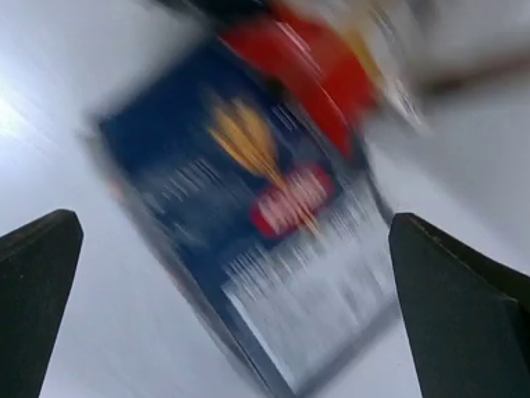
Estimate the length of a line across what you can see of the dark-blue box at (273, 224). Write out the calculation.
Physical size ≈ 19.2 cm
Endpoints: (162, 76), (363, 344)
Apparent size = sqrt((363 - 162)^2 + (344 - 76)^2) = 335 px
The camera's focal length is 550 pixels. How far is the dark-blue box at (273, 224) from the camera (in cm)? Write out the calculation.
Distance = focal length * physical size / apparent size = 550 * 19.2 / 335 = 31.5 cm
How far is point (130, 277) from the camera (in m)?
0.353
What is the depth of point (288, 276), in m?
0.303
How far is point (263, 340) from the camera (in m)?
0.298
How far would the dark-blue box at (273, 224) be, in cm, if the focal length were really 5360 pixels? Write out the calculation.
Distance = focal length * physical size / apparent size = 5360 * 19.2 / 335 = 307.2 cm
